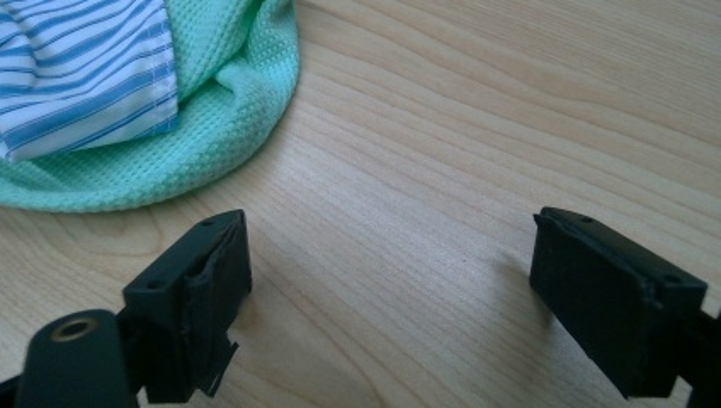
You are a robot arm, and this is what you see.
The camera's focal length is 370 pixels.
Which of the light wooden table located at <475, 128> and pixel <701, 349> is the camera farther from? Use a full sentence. Of the light wooden table located at <475, 128> and pixel <701, 349>, the one farther from the camera is the light wooden table located at <475, 128>.
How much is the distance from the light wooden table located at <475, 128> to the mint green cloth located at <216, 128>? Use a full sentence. The Euclidean distance from the light wooden table located at <475, 128> to the mint green cloth located at <216, 128> measures 3.4 inches.
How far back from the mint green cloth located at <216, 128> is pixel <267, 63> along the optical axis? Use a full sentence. In this image, pixel <267, 63> is behind the mint green cloth located at <216, 128> by roughly 1.0 inches.
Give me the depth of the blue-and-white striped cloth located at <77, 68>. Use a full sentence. Judging by eye, the blue-and-white striped cloth located at <77, 68> is 4.7 inches from the camera.
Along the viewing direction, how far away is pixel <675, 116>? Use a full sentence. Pixel <675, 116> is at a depth of 5.2 inches.
